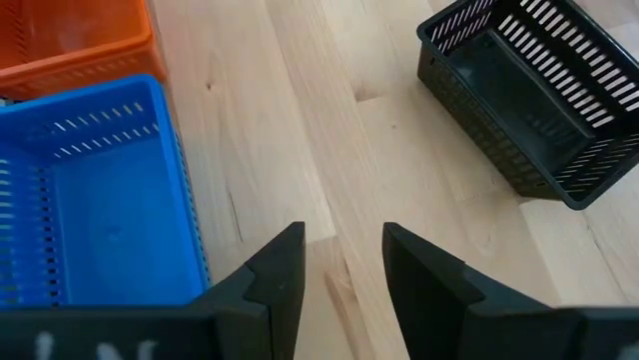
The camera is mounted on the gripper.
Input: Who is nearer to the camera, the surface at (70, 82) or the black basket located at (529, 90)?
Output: The surface at (70, 82)
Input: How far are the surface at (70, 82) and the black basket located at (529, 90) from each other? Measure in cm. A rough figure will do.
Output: Roughly 35 cm
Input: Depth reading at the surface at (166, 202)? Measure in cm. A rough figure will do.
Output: Roughly 24 cm
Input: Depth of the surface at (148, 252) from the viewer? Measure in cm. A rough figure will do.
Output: Roughly 23 cm
